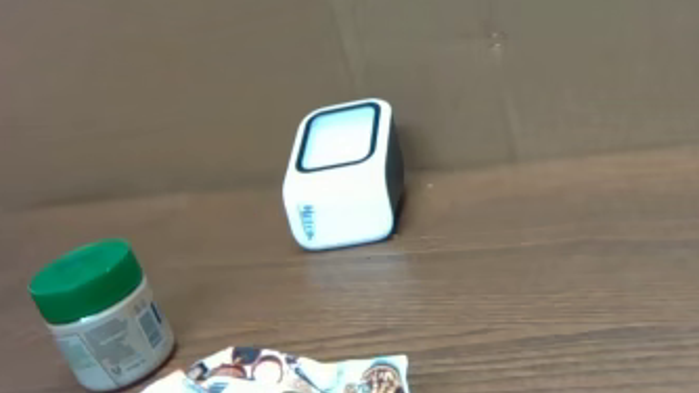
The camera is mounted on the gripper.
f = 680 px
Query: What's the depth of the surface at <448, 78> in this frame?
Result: about 24.7 in
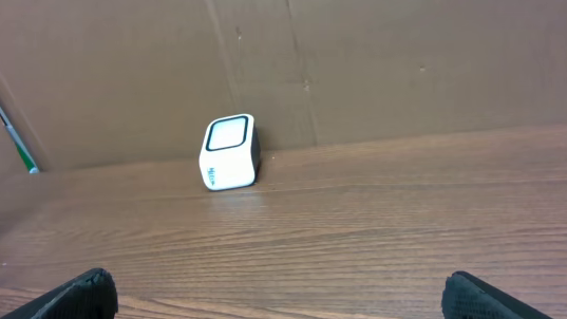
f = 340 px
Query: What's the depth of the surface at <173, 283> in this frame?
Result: about 15.3 in
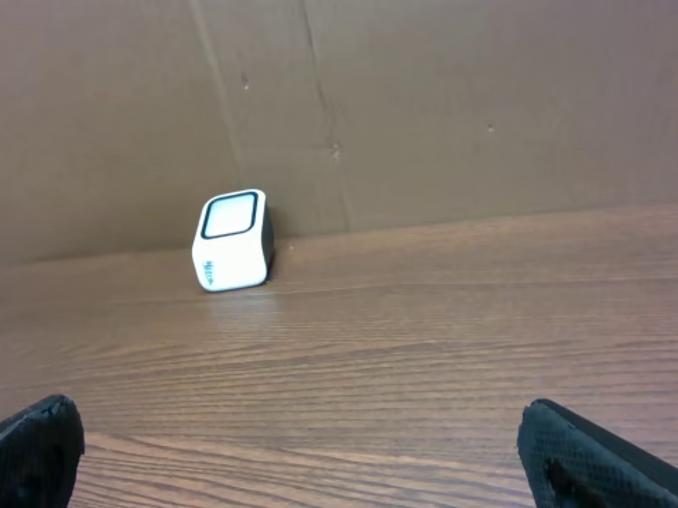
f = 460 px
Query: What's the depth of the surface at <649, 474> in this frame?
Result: about 2.6 in
